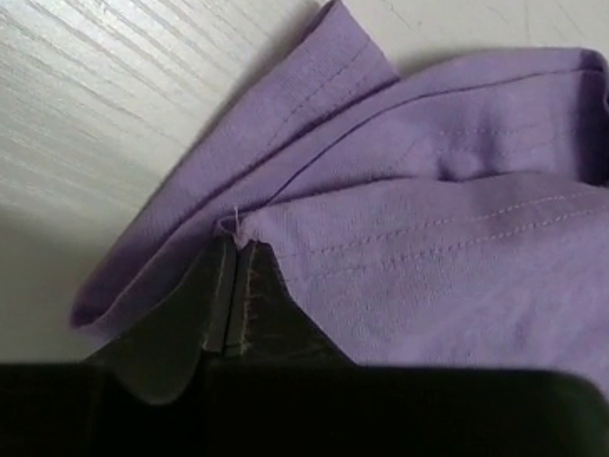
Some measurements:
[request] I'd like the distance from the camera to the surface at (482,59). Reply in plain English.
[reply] From where the picture was taken, the surface at (482,59) is about 7.0 inches away.
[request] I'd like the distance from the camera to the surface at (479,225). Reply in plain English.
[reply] From where the picture was taken, the surface at (479,225) is about 6.8 inches away.
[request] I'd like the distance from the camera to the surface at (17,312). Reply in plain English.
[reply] From where the picture was taken, the surface at (17,312) is about 5.2 inches away.
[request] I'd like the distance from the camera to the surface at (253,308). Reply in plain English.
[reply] From where the picture was taken, the surface at (253,308) is about 4.0 inches away.
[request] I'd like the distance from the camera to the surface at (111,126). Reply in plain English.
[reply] From where the picture was taken, the surface at (111,126) is about 5.2 inches away.
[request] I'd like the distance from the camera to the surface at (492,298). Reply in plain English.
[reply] From where the picture was taken, the surface at (492,298) is about 7.0 inches away.
